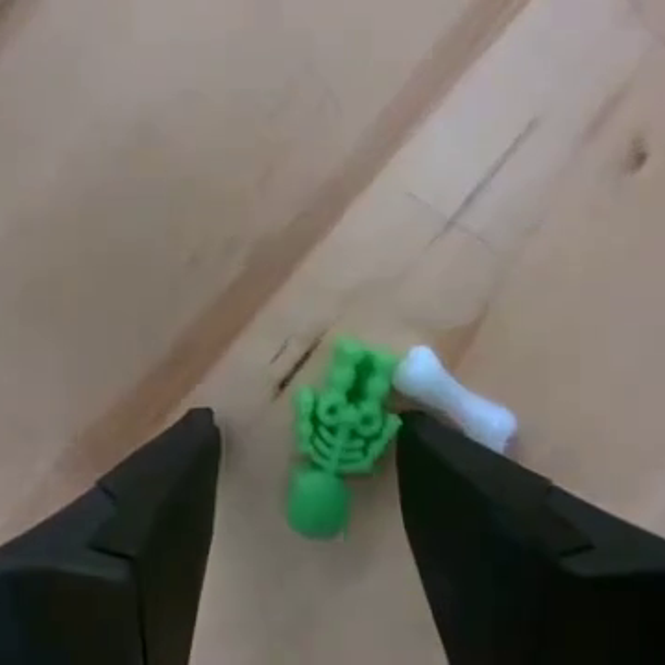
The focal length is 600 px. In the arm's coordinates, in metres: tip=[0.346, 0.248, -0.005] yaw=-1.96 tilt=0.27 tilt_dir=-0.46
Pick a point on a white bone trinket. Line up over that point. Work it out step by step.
White bone trinket: at (459, 398)
Going straight down, the gripper lands at: (314, 441)
Gap right in the picture ≈ 0.026 m
Gap up in the picture ≈ 0.007 m
Picture right, in the arm's axes = (cos(yaw), sin(yaw)) = (cos(-1.96), sin(-1.96)) = (-0.379, -0.925)
Picture up, in the arm's axes = (-sin(yaw), cos(yaw)) = (0.925, -0.379)
Move = gap right · picture right + gap up · picture up = 0.026 · (-0.379, -0.925) + 0.007 · (0.925, -0.379) = (-0.003, -0.027) m
Target = tip + move = (0.346, 0.248) + (-0.003, -0.027) = (0.343, 0.221) m
Length of the move = √((-0.003)² + (-0.027)²) = 0.027 m
Lined up before the move (within 0.02 m)? 0.027 ≥ 0.02, so no
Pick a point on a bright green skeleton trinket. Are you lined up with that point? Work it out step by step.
Bright green skeleton trinket: at (337, 440)
Going straight down, the gripper lands at: (314, 441)
Gap right in the picture ≈ 0.004 m
Gap up in the picture ≈ 0.002 m
Picture right, in the arm's axes = (cos(yaw), sin(yaw)) = (cos(-1.96), sin(-1.96)) = (-0.379, -0.925)
Picture up, in the arm's axes = (-sin(yaw), cos(yaw)) = (0.925, -0.379)
Move = gap right · picture right + gap up · picture up = 0.004 · (-0.379, -0.925) + 0.002 · (0.925, -0.379) = (0.000, -0.004) m
Target = tip + move = (0.346, 0.248) + (0.000, -0.004) = (0.346, 0.244) m
Length of the move = √(0.000² + (-0.004)²) = 0.004 m
Lined up (within 0.02 m)? 0.004 < 0.02, so yes
